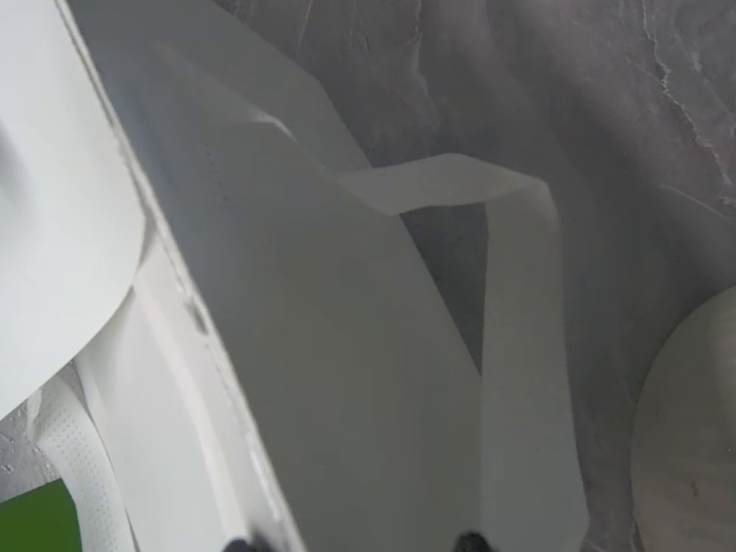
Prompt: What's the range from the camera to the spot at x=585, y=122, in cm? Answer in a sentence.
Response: The range from the camera to the spot at x=585, y=122 is 36.8cm.

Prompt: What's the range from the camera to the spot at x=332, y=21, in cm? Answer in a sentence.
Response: The range from the camera to the spot at x=332, y=21 is 37.8cm.

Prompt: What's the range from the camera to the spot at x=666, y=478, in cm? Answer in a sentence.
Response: The range from the camera to the spot at x=666, y=478 is 28.2cm.

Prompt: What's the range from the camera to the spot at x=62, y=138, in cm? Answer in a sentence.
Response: The range from the camera to the spot at x=62, y=138 is 11.0cm.

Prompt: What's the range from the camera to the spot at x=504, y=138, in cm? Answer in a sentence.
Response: The range from the camera to the spot at x=504, y=138 is 36.4cm.

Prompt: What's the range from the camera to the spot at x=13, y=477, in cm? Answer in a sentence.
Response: The range from the camera to the spot at x=13, y=477 is 31.7cm.

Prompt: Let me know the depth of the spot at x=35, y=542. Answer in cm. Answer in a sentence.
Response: The depth of the spot at x=35, y=542 is 23.4cm.

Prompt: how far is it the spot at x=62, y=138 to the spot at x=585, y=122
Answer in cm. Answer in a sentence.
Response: Taking depth into account, the spot at x=62, y=138 and the spot at x=585, y=122 are 33.1cm apart.

